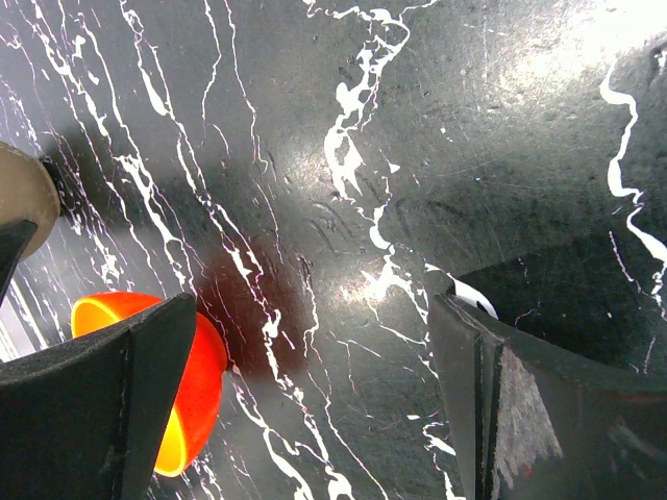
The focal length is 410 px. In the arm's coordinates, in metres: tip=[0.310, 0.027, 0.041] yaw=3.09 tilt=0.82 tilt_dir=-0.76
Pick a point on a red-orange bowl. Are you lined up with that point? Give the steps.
Red-orange bowl: pixel (193, 416)
Where the gripper would land if it went straight down: (358, 273)
Offset right in the picture: about -0.067 m
Offset up in the picture: about -0.084 m
Picture right, in the arm's axes = (cos(yaw), sin(yaw)) = (cos(3.09), sin(3.09)) = (-0.999, 0.052)
Picture up, in the arm's axes = (-sin(yaw), cos(yaw)) = (-0.052, -0.999)
Move = offset right * picture right + offset up * picture up = -0.067 * (-0.999, 0.052) + (-0.084) * (-0.052, -0.999) = (0.071, 0.080) m
New position = tip + move = (0.310, 0.027) + (0.071, 0.080) = (0.381, 0.107) m
Length of the move = sqrt(0.071^2 + 0.080^2) = 0.107 m
Lined up (within 0.02 m)? 0.107 >= 0.02, so no
